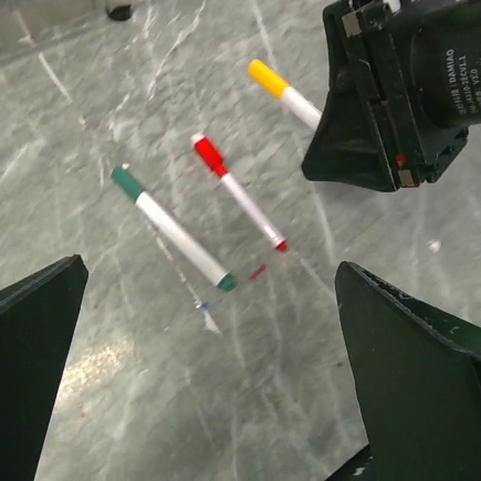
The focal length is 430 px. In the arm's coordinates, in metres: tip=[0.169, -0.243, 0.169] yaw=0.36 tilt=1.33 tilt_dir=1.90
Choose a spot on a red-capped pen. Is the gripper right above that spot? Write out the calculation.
Red-capped pen: at (240, 196)
Where the gripper would land: (193, 343)
Gap right in the image ≈ 0.029 m
Gap up in the image ≈ 0.106 m
Image right, in the arm's axes = (cos(yaw), sin(yaw)) = (cos(0.36), sin(0.36)) = (0.936, 0.352)
Image up, in the arm's axes = (-sin(yaw), cos(yaw)) = (-0.352, 0.936)
Move = gap right * image right + gap up * image up = 0.029 * (0.936, 0.352) + 0.106 * (-0.352, 0.936) = (-0.010, 0.109) m
Target = tip + move = (0.169, -0.243) + (-0.010, 0.109) = (0.159, -0.134) m
Length of the move = sqrt((-0.010)^2 + 0.109^2) = 0.109 m
Lined up (within 0.02 m)? 0.109 >= 0.02, so no
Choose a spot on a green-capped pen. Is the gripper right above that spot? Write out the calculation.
Green-capped pen: at (171, 229)
Where the gripper would land: (193, 343)
Gap right in the image ≈ -0.020 m
Gap up in the image ≈ 0.078 m
Image right, in the arm's axes = (cos(yaw), sin(yaw)) = (cos(0.36), sin(0.36)) = (0.936, 0.352)
Image up, in the arm's axes = (-sin(yaw), cos(yaw)) = (-0.352, 0.936)
Move = gap right * image right + gap up * image up = -0.020 * (0.936, 0.352) + 0.078 * (-0.352, 0.936) = (-0.046, 0.066) m
Target = tip + move = (0.169, -0.243) + (-0.046, 0.066) = (0.123, -0.177) m
Length of the move = sqrt((-0.046)^2 + 0.066^2) = 0.080 m
Lined up (within 0.02 m)? 0.080 >= 0.02, so no
